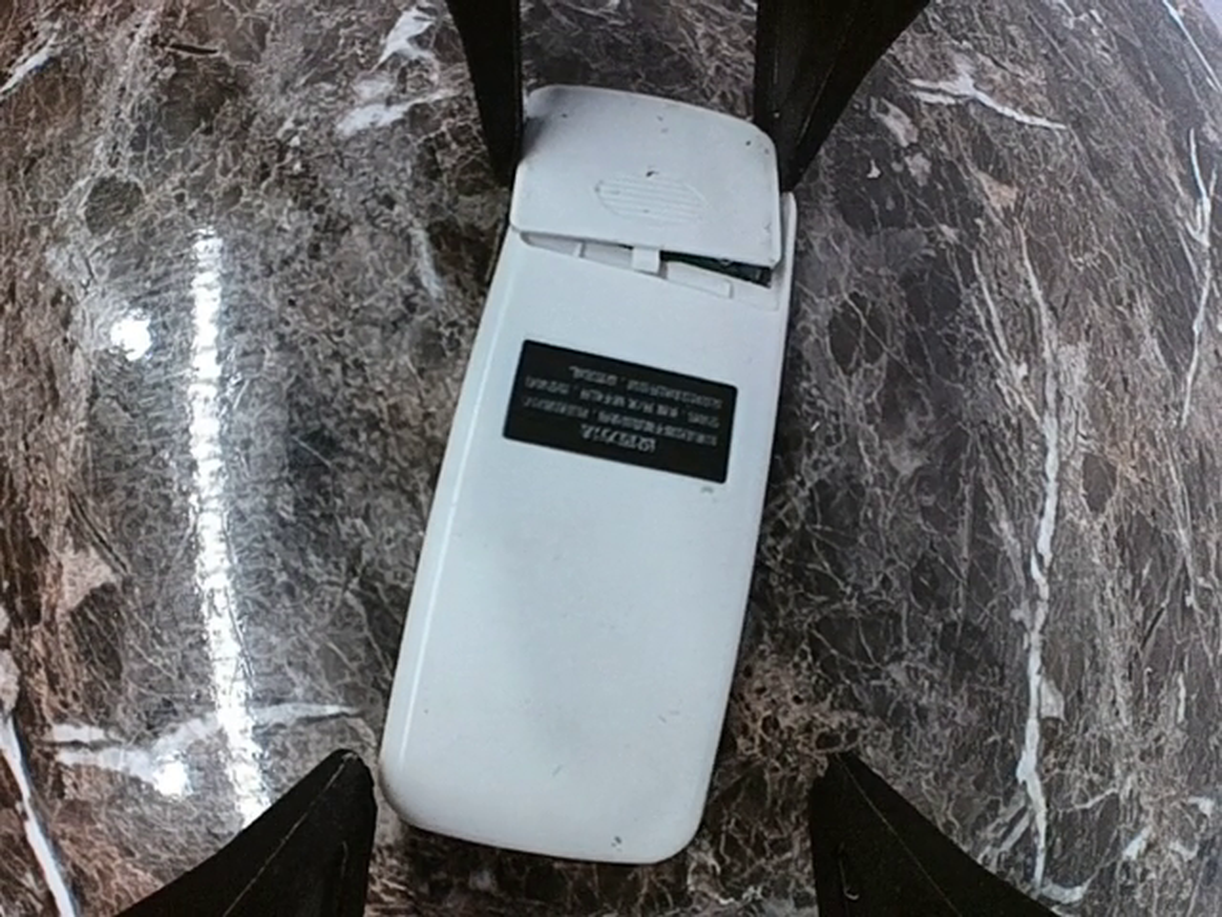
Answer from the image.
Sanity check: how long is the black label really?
around 3.6 cm

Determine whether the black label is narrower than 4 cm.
yep

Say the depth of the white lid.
around 11.2 cm

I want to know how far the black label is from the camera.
around 10.4 cm

